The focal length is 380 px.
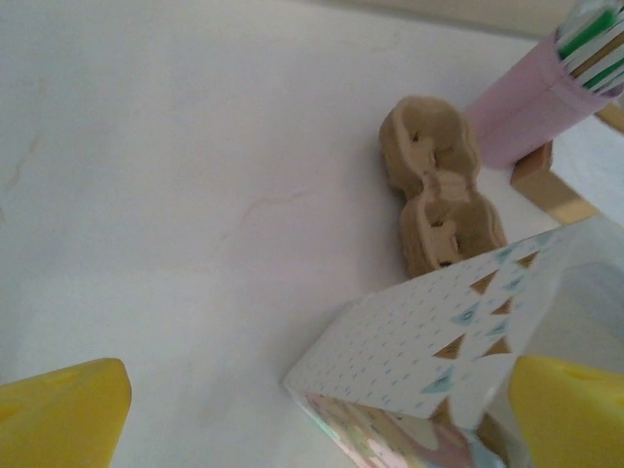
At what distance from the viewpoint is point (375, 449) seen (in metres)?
0.225

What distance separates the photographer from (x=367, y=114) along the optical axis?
49.2 cm

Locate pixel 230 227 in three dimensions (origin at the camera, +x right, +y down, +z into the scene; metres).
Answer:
(-0.082, -0.006, 0.386)

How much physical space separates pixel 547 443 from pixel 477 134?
19.35 inches

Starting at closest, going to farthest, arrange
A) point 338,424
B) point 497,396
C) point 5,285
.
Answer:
1. point 497,396
2. point 338,424
3. point 5,285

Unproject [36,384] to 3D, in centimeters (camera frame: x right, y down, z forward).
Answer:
(-5.6, 3.0, 7.6)

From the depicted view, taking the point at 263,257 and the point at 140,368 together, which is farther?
the point at 263,257

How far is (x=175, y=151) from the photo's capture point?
1.287ft

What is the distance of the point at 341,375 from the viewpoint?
24.1 cm

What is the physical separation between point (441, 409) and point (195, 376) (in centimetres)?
25.5

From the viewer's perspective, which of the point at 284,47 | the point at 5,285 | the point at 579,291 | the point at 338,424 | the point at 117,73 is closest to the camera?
the point at 579,291

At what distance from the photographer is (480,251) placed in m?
0.410

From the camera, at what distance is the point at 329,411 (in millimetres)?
261

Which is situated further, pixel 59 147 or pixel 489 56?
pixel 489 56

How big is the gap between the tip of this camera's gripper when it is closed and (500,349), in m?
0.081

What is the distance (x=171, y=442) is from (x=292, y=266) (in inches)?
7.33

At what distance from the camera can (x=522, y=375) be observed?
0.291 feet

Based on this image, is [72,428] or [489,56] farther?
[489,56]

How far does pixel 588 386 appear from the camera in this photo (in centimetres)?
7.2

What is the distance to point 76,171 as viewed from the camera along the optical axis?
355 millimetres

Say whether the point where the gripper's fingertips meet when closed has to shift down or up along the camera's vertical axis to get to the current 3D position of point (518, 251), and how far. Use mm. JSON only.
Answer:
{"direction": "up", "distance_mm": 26}

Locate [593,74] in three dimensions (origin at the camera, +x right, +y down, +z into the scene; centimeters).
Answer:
(27.9, -15.8, 37.8)

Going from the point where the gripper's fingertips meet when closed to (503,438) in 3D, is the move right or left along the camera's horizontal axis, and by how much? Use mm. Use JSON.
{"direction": "right", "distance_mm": 57}

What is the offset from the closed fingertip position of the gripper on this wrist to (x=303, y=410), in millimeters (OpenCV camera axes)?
(-10, 128, 258)

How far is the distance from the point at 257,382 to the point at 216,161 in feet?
0.739

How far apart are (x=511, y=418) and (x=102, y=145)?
15.50 inches

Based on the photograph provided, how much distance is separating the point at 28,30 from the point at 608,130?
787 mm
